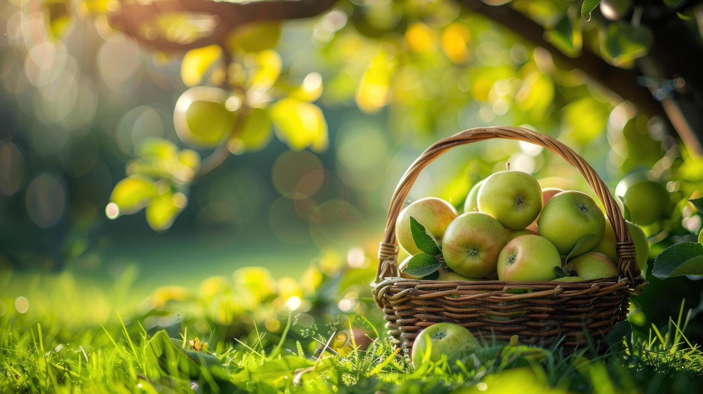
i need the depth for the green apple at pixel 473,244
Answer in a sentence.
The camera sees the green apple at pixel 473,244 at a depth of 77.7cm.
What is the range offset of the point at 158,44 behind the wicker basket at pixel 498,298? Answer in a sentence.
Seen from the camera, the point at 158,44 lies further off than the wicker basket at pixel 498,298 by about 22.6cm.
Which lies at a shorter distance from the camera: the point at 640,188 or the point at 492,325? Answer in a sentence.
Between the point at 640,188 and the point at 492,325, the one closer to the camera is the point at 492,325.
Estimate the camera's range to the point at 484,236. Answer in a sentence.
The z-distance from the camera to the point at 484,236 is 77.6cm.
